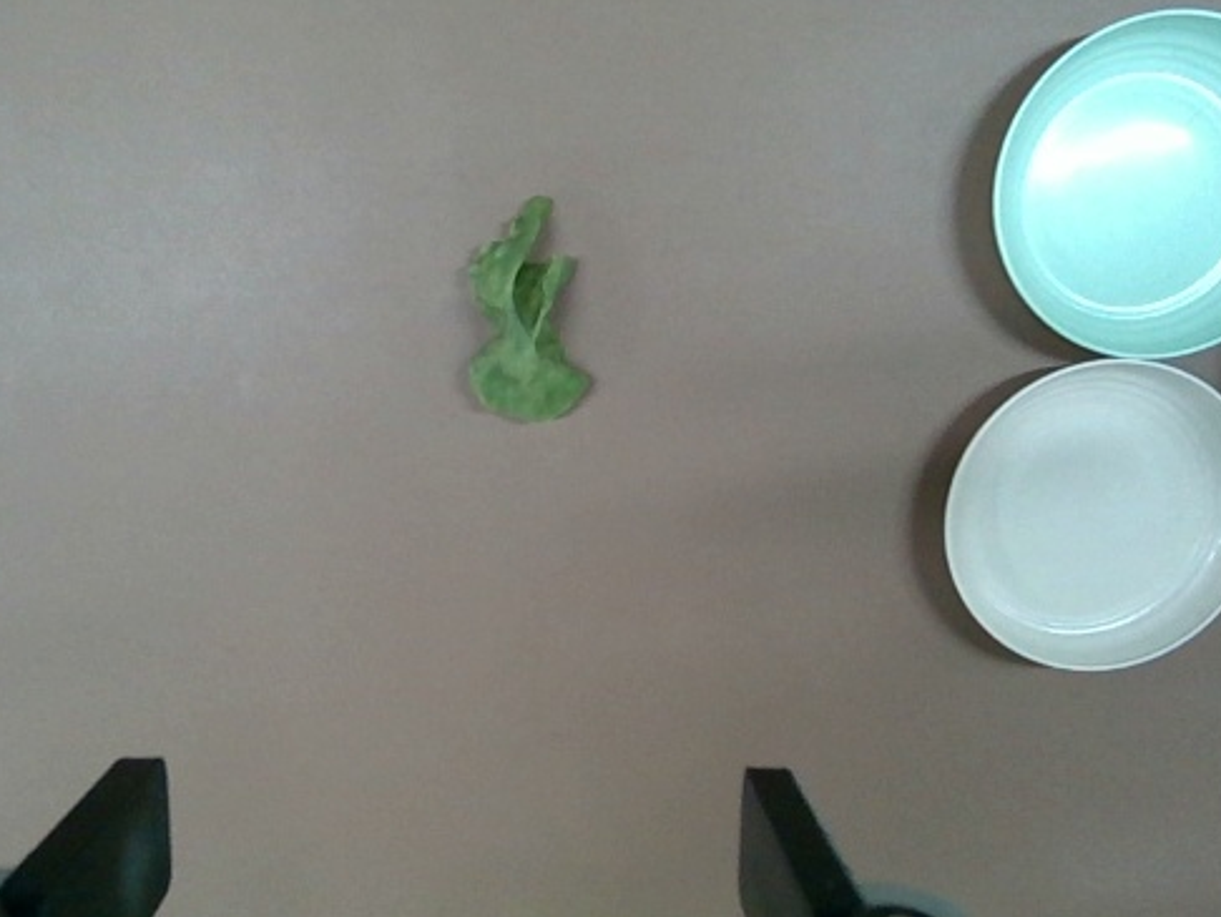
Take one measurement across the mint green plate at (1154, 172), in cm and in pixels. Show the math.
Real size: about 19.7 cm
Opposite edges: (1153, 13), (1153, 355)
Size in pixels = 355 - 13 = 342 px
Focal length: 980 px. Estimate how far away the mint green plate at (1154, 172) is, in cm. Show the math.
Distance = focal length * real size / size in pixels = 980 * 19.7 / 342 = 56.5 cm
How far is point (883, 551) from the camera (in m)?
0.626
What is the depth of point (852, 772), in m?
0.651
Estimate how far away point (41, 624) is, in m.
0.632
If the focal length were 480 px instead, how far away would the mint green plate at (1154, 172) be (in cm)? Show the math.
Distance = focal length * real size / size in pixels = 480 * 19.7 / 342 = 27.6 cm
